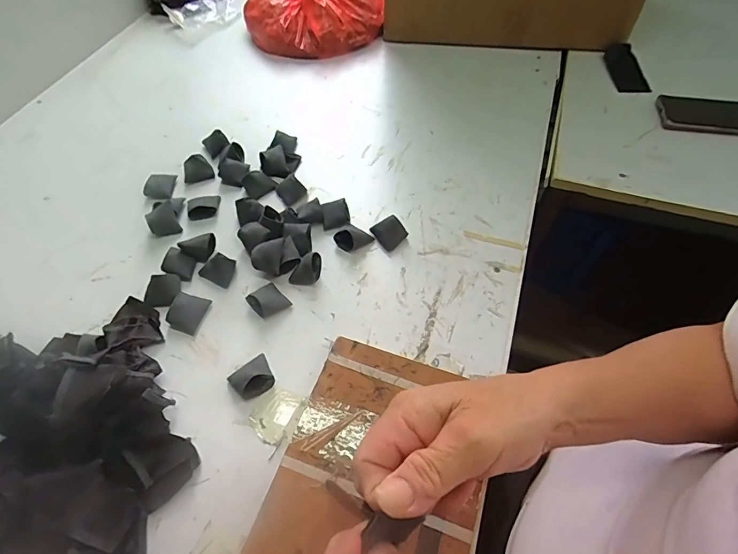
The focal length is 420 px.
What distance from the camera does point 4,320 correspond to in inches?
19.18

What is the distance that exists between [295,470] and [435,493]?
0.755 feet

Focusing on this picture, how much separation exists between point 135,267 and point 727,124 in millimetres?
872

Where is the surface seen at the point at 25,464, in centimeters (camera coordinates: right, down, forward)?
(-29.6, 16.2, 35.9)

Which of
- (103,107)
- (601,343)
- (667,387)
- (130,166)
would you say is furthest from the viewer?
(601,343)

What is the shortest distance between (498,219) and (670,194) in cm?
23.9

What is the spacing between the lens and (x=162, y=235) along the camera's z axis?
1.810 feet

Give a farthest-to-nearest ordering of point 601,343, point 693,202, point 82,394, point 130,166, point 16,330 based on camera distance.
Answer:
point 601,343
point 130,166
point 693,202
point 16,330
point 82,394

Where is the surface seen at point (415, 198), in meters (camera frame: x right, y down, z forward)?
(0.066, -0.110, 0.584)

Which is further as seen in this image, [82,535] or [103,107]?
[103,107]

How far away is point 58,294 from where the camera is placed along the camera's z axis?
0.511m

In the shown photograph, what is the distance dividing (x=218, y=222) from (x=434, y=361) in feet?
1.122

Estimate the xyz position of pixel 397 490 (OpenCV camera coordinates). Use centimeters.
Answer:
(1.3, 9.6, 18.6)

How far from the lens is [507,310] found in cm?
48.4

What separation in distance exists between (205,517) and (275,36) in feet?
2.565

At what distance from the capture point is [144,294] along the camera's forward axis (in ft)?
1.641

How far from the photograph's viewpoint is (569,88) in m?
0.701

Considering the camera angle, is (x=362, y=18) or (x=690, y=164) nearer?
(x=690, y=164)

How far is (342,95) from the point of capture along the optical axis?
722 millimetres

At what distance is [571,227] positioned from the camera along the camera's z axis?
96.3cm

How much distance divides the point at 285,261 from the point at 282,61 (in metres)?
0.488

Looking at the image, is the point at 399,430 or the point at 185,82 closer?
the point at 399,430

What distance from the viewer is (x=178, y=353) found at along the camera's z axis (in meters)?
0.460
